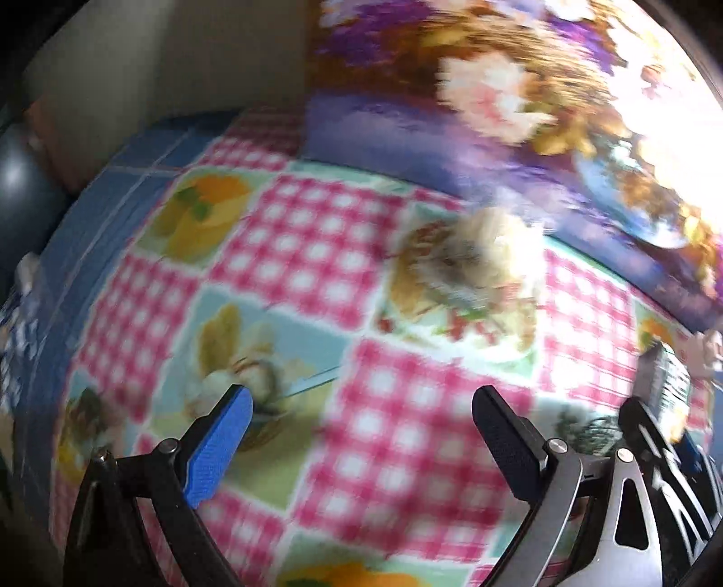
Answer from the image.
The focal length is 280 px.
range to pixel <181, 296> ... 0.181 metres
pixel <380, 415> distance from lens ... 0.150 metres
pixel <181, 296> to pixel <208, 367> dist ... 0.064 metres
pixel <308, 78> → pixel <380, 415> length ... 0.261 metres
